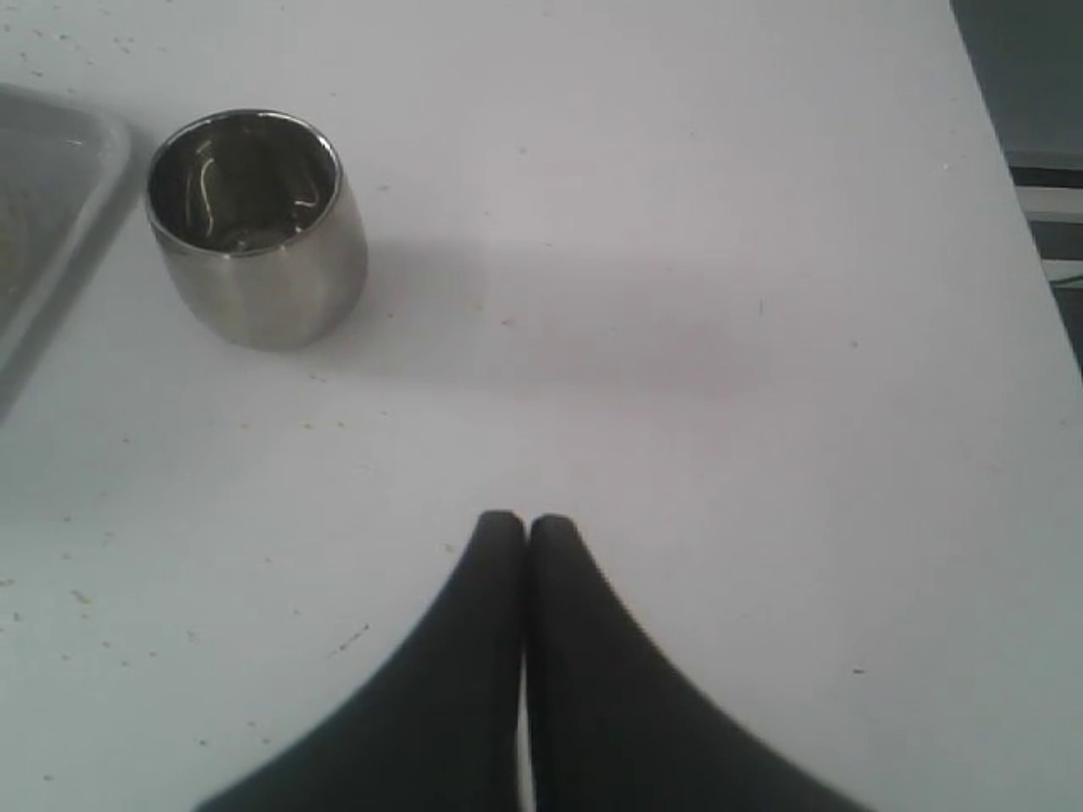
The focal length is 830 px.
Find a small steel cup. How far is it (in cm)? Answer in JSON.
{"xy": [254, 215], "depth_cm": 38.6}
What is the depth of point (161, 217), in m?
0.324
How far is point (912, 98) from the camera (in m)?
0.492
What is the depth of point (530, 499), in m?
0.352
